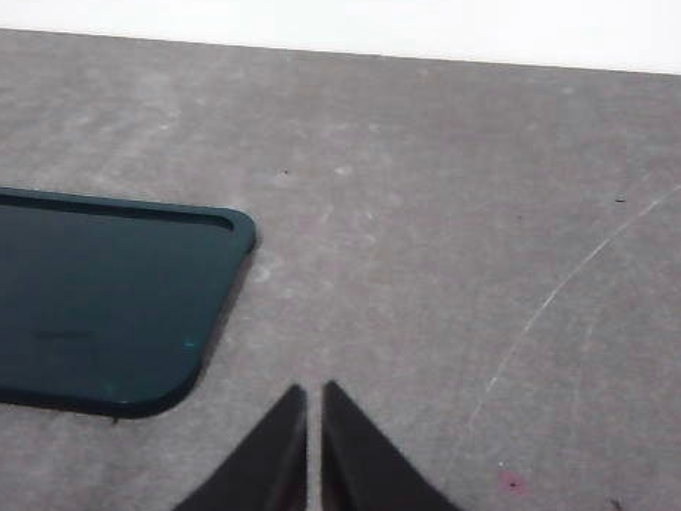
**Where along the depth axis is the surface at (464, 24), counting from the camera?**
668 mm

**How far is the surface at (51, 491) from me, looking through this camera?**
238 mm

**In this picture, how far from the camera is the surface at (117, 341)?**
302 mm

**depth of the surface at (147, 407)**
271 mm

